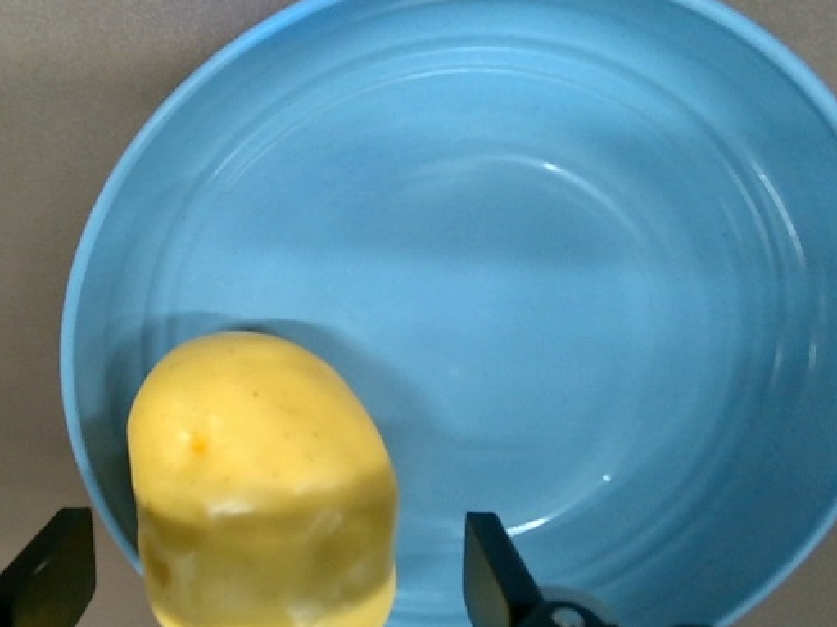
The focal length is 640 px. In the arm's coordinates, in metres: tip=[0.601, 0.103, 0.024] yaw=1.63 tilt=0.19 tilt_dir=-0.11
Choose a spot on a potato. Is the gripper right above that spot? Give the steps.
Potato: pixel (261, 503)
Spot straight below the gripper: (285, 526)
Offset right in the picture ≈ -0.003 m
Offset up in the picture ≈ 0.024 m
Picture right, in the arm's axes = (cos(yaw), sin(yaw)) = (cos(1.63), sin(1.63)) = (-0.059, 0.998)
Picture up, in the arm's axes = (-sin(yaw), cos(yaw)) = (-0.998, -0.059)
Move = offset right × picture right + offset up × picture up = -0.003 × (-0.059, 0.998) + 0.024 × (-0.998, -0.059) = (-0.024, -0.004) m
New position = tip + move = (0.601, 0.103) + (-0.024, -0.004) = (0.577, 0.099) m
Distance to move = √((-0.024)² + (-0.004)²) = 0.024 m
Lined up (within 0.02 m)? 0.024 ≥ 0.02, so no
